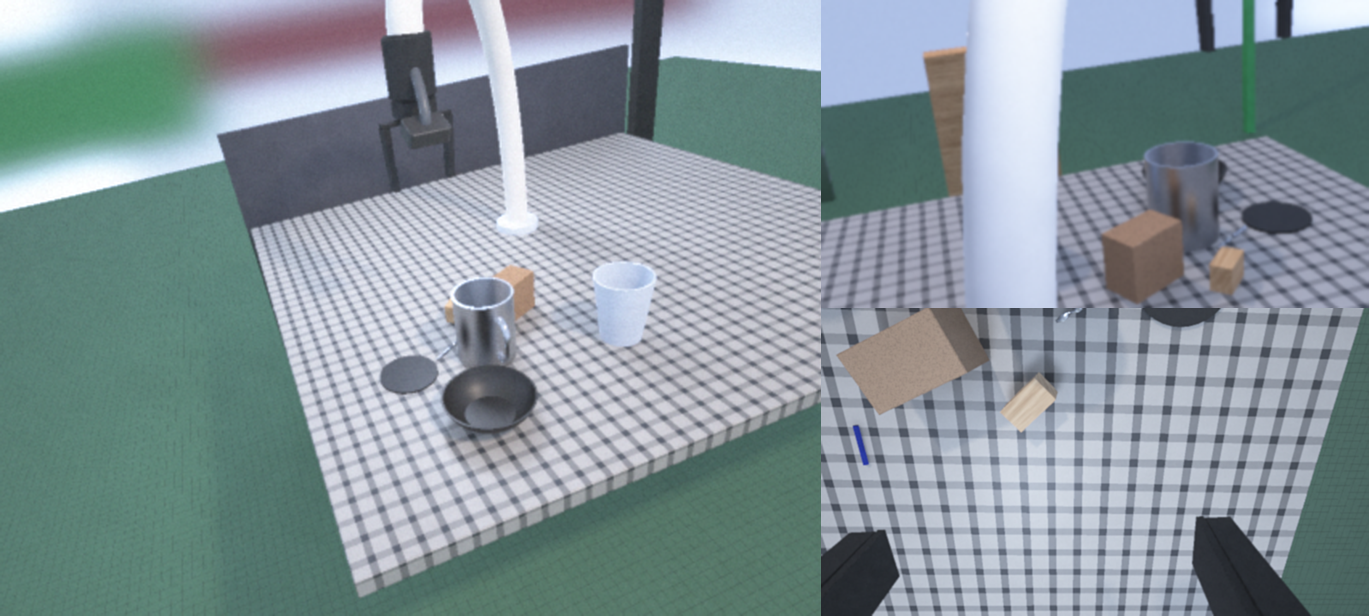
**Under 9 inches from my fingertips to the driver bit at column 861, row 445? True or false?**
False

**What is the distance that the fingertips are from the block at column 1029, row 402? A rough figure will do.**
9 inches

**gripper to the box at column 913, row 356 move?? left right up down fwd back
A rough figure will do.**
Left 4 inches, up 1 inch, forward 7 inches

